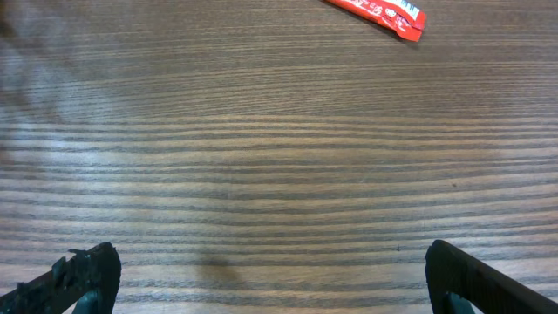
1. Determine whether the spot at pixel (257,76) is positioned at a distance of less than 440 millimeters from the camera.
yes
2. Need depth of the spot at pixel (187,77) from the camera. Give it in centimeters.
18.7
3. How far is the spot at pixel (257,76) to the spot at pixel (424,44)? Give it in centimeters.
13.1
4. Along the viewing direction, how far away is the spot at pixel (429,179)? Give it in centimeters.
18.5
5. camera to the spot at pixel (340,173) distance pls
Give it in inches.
7.1
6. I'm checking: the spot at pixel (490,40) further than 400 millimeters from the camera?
no
